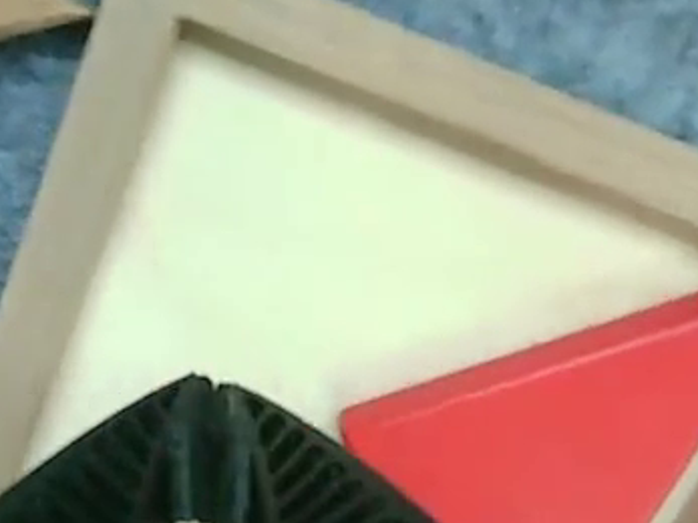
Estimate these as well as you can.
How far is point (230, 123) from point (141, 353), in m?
0.039 metres
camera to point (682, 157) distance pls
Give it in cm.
12.8 centimetres
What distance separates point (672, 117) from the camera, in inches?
5.3 inches
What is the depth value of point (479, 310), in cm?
13.9 centimetres
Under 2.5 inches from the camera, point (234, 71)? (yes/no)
no
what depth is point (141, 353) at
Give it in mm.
140 millimetres
